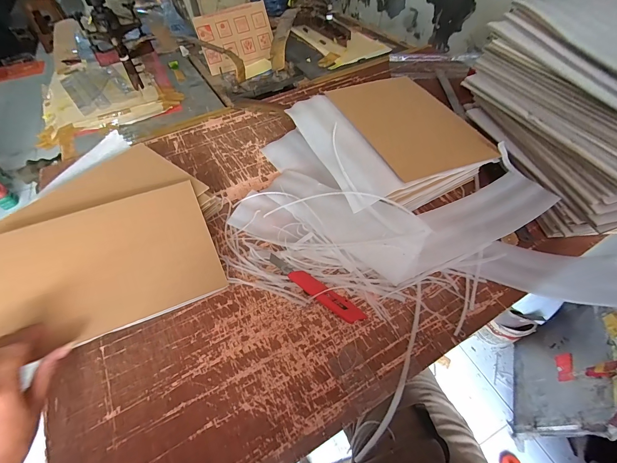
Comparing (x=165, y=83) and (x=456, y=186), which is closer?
(x=456, y=186)

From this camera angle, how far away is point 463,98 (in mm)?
813

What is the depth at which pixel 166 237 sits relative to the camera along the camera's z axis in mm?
548

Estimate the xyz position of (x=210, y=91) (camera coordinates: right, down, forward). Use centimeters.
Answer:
(-31.2, -44.6, 93.5)

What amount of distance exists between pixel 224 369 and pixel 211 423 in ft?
0.211

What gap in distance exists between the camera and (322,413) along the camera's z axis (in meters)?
0.380

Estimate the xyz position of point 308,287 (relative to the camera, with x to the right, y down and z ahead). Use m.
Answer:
(0.000, 0.089, 0.465)

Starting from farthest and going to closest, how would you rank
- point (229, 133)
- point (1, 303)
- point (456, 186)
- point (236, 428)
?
point (229, 133)
point (456, 186)
point (1, 303)
point (236, 428)

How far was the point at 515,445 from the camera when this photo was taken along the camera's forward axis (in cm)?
105.0

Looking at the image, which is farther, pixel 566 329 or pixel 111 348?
pixel 566 329

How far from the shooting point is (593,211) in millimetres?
467

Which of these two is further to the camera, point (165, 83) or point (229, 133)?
point (165, 83)

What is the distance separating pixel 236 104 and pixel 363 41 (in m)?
0.619

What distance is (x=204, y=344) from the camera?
0.434 m

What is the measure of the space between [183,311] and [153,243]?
0.154 meters

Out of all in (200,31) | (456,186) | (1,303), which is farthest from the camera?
(200,31)

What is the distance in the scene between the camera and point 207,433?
1.207ft

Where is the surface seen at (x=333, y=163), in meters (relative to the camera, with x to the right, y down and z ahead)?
(0.046, -0.126, 0.545)

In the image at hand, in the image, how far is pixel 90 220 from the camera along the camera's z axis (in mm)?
507

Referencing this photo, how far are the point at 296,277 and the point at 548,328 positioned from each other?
111.2 cm

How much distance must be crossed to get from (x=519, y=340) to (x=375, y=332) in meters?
1.160

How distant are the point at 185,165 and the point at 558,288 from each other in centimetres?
76.3

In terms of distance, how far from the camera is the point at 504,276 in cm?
47.9
